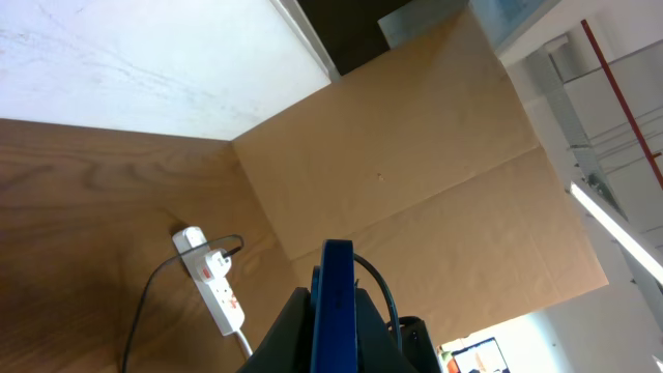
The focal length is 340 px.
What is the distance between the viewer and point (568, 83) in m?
2.633

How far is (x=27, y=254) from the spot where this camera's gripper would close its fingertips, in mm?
438

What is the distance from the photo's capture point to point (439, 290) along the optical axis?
937 millimetres

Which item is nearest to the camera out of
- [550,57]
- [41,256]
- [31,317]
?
[31,317]

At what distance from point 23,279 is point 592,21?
339.4cm

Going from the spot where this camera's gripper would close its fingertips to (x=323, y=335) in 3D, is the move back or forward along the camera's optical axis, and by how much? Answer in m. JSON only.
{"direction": "back", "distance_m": 0.033}

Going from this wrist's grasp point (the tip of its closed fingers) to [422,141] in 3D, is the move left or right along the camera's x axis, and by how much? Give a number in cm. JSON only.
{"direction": "right", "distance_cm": 23.6}

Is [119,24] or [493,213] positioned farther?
[493,213]

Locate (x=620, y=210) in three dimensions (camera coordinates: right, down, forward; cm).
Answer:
(230.1, 19.2, 268.0)

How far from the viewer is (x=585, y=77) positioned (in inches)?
101.91

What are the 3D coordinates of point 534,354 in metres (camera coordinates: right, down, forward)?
(1.969, 1.655, 3.282)

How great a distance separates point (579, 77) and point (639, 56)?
0.389 m

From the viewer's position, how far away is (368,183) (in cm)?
94.4

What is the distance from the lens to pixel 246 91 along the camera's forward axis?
70.5cm

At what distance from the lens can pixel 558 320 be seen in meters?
3.219

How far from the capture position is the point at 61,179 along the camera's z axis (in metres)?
0.448

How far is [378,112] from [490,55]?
1.018ft

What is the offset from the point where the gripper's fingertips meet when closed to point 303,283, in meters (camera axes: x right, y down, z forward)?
(-0.094, 0.259, 0.926)

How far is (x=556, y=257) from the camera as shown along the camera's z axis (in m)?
0.867

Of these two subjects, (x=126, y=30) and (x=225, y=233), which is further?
(x=225, y=233)

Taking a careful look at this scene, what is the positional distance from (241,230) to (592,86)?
2.967m

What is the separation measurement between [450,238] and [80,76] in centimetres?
85.3

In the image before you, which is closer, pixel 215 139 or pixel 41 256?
pixel 41 256

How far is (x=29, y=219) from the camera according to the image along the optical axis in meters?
0.388

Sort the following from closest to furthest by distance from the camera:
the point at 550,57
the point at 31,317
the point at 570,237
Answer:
1. the point at 31,317
2. the point at 570,237
3. the point at 550,57

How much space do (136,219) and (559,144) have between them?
3456mm

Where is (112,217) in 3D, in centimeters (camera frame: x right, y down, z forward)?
(-33.0, 4.5, 49.7)
